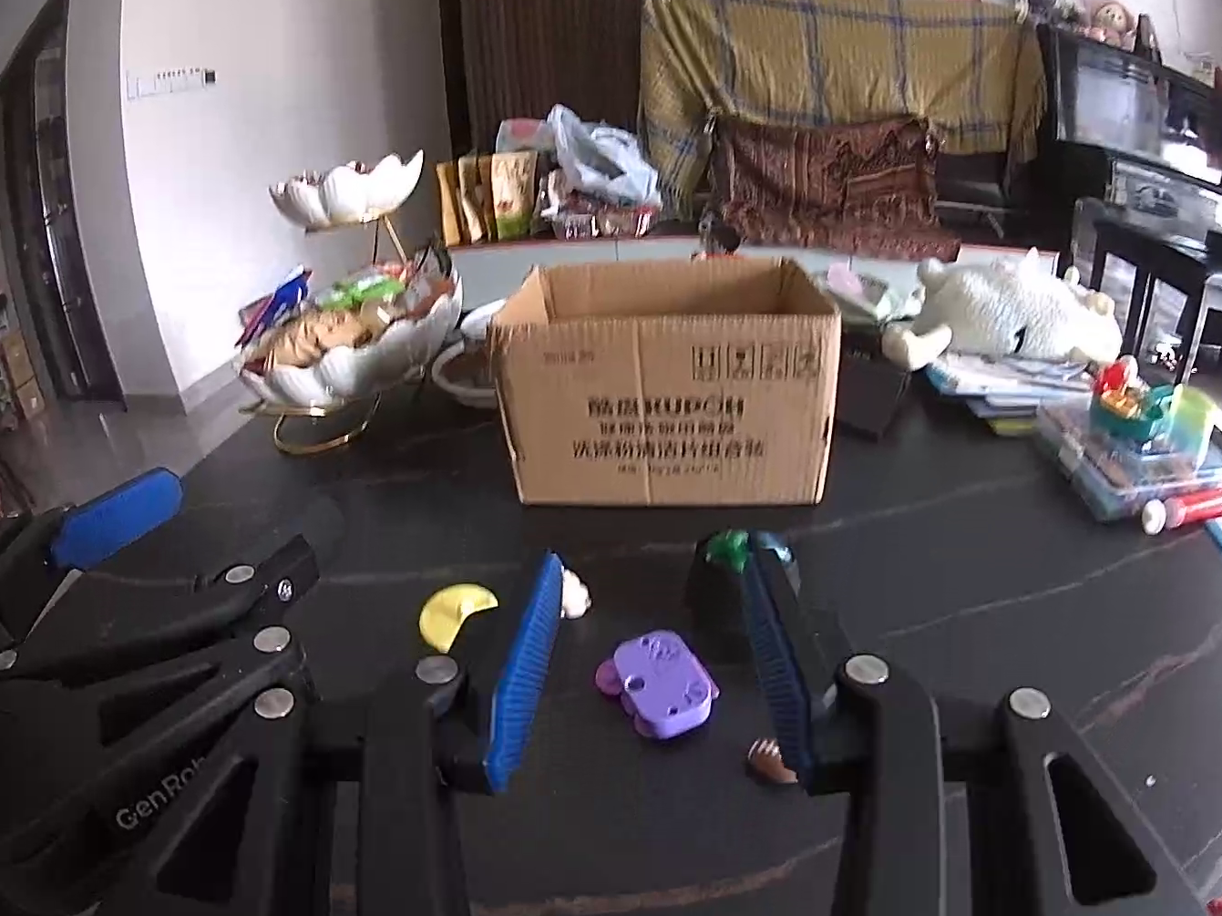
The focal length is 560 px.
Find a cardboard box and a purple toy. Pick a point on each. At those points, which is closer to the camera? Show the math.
Cardboard box: pixel (669, 380), depth ≈ 36.4 cm
Purple toy: pixel (664, 688), depth ≈ 25.2 cm
Depths: 25.2 < 36.4
Closer to the camera: purple toy
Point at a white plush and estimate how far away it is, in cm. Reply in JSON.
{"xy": [998, 310], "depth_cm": 51.1}
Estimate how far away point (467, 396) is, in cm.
57.9
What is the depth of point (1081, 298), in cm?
50.0
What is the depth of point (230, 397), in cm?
177.2
